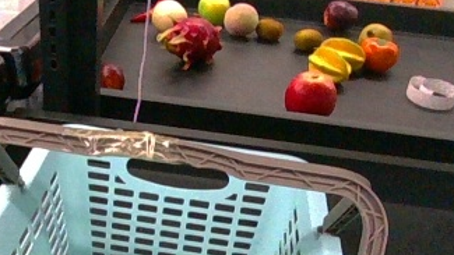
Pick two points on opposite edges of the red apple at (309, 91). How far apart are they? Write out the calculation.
Real size ≈ 9.4 cm
Opposite edges: (287, 88), (337, 95)
Size in the image = sqrt((337 - 287)^2 + (95 - 88)^2) = 50 px
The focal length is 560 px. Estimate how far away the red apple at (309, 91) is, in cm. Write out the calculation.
Distance from the camera = focal length * real size / size in the image = 560 * 9.4 / 50 = 105.3 cm
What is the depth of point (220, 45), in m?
1.258
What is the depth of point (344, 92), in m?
1.198
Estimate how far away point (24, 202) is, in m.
0.500
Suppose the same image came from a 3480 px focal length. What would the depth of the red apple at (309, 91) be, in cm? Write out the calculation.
Distance from the camera = focal length * real size / size in the image = 3480 * 9.4 / 50 = 654.2 cm
